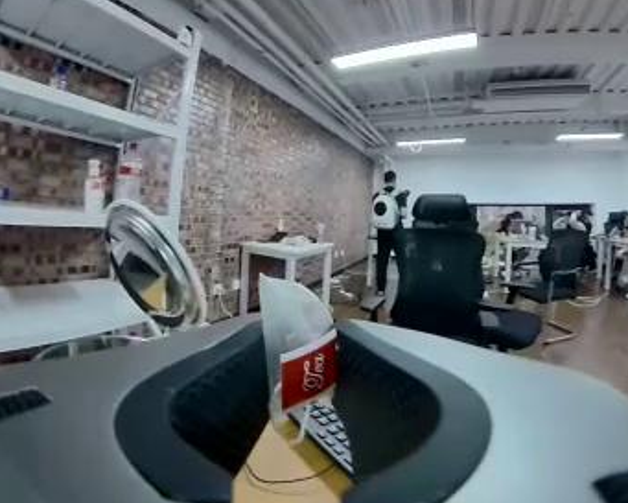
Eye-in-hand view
- i need the depth for the surface at (310, 81)
[cm] Roughly is fine.
- About 246 centimeters from the camera.
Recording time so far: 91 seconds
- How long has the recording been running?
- The recording has been running for 91 seconds.
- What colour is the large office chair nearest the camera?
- Black
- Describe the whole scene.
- This is an indoor workspace with a brick wall, white shelves on the left and bright ceiling lights. In the foreground is a white item with a red label reading "Tea", and a round shiny object is to its left. Office chairs, desks and a person standing with a backpack can be seen further back.
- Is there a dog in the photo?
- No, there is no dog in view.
- farther from camera: the surface at (511, 17) or the spot at (151, 262)?
- It's the surface at (511, 17).
